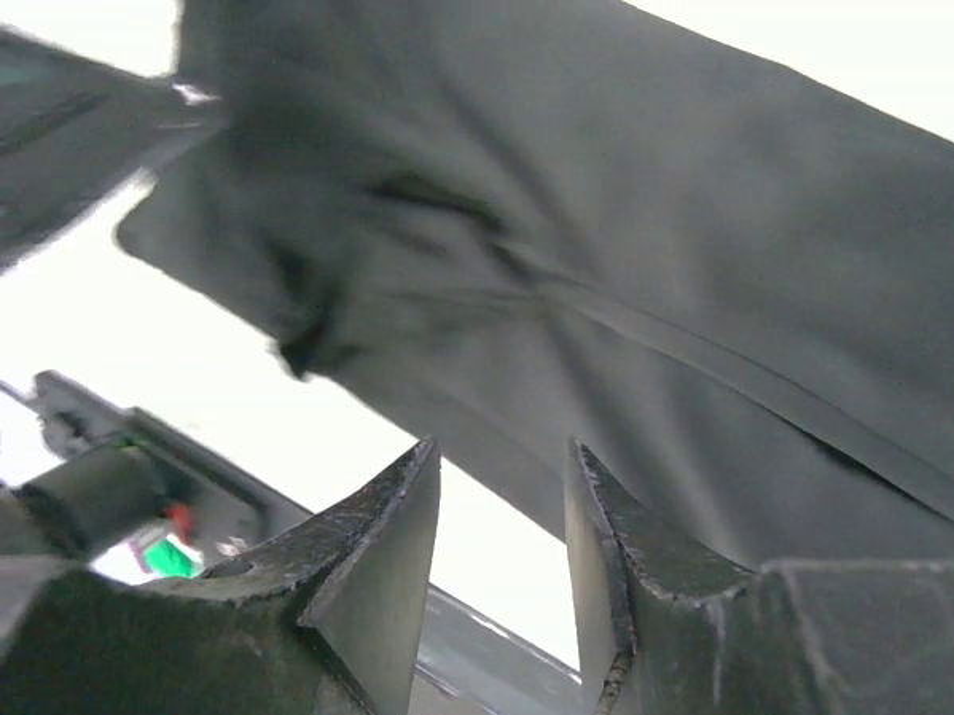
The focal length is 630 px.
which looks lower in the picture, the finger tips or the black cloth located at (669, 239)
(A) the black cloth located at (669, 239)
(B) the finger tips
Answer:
B
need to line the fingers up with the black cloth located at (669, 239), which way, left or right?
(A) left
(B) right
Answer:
B
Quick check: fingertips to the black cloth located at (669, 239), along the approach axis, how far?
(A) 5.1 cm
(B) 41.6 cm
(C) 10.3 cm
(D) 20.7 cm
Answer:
C
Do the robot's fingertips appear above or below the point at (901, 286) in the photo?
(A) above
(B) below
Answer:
B
